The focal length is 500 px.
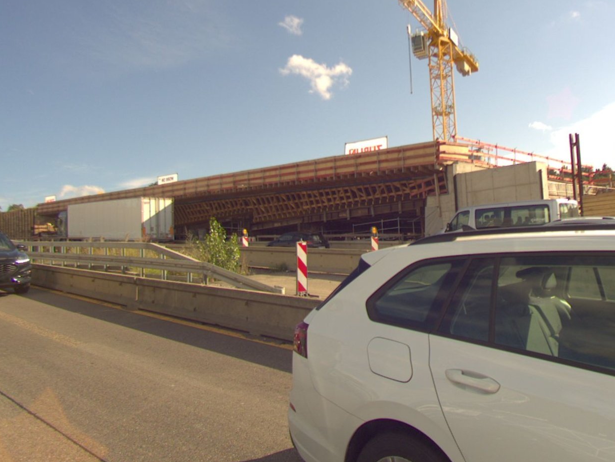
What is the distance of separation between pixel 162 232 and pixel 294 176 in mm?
11059

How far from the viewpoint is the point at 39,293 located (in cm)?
1382

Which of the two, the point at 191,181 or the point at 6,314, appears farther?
the point at 191,181

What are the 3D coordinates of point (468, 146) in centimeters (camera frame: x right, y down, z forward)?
(933, -479, 2803)

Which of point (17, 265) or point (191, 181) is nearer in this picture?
point (17, 265)

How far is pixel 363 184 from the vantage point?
32402 millimetres

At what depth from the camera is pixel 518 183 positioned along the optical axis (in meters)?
24.4

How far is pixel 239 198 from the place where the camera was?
4197cm

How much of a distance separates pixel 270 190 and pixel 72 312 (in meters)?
27.1

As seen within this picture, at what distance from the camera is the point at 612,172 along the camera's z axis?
3502cm

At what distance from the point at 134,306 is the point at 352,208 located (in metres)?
25.0

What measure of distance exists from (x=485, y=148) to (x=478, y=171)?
1784mm

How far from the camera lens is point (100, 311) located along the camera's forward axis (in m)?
10.3

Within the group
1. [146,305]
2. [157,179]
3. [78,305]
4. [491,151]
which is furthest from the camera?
[157,179]

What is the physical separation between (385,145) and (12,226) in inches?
2708

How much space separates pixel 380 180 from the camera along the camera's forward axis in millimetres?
31554

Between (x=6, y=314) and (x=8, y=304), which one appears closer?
(x=6, y=314)

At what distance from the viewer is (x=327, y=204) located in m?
35.9

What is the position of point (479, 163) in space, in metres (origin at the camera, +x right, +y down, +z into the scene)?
(10.14, -3.90, 28.49)

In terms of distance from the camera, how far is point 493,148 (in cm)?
3030

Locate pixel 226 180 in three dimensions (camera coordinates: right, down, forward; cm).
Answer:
(-631, -390, 4082)

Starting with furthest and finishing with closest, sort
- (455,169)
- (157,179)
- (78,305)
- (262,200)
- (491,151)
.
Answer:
(157,179) → (262,200) → (491,151) → (455,169) → (78,305)

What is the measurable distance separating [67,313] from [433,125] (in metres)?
54.5
